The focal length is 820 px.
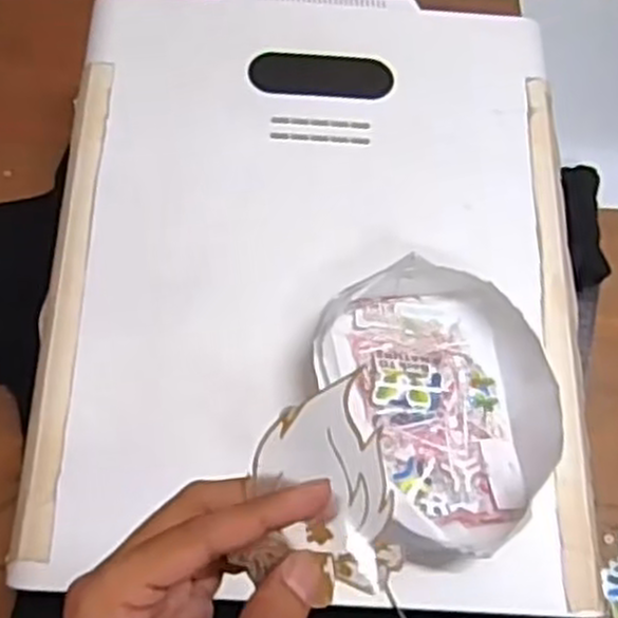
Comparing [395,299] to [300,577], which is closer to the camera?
[300,577]

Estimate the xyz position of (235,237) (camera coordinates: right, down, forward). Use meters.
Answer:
(-0.057, -0.056, 0.634)

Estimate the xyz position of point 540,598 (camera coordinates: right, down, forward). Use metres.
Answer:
(0.154, 0.193, 0.564)

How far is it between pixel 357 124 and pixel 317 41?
9.0cm

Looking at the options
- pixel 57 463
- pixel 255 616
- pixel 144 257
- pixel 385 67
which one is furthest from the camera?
pixel 385 67

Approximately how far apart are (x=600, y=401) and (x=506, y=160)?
0.267 meters

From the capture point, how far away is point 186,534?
0.952 feet

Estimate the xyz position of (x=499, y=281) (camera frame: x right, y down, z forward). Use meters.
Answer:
(0.143, -0.021, 0.628)

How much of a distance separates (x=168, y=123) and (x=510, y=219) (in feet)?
0.942

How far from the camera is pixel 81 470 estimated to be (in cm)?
56.5

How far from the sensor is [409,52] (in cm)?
71.5

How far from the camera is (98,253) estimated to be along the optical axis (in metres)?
0.623

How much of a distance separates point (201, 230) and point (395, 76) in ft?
0.727

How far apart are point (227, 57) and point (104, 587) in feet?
1.699

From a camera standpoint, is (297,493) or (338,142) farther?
(338,142)

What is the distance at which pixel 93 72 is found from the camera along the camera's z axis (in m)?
0.685

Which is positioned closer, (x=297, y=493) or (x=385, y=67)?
(x=297, y=493)

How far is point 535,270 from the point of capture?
25.37 inches

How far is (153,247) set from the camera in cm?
62.4

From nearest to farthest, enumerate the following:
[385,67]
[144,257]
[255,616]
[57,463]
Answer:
[255,616] < [57,463] < [144,257] < [385,67]

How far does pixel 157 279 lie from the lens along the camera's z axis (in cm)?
61.4

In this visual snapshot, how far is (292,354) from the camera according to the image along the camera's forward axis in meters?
0.591

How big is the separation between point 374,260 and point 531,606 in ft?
0.869
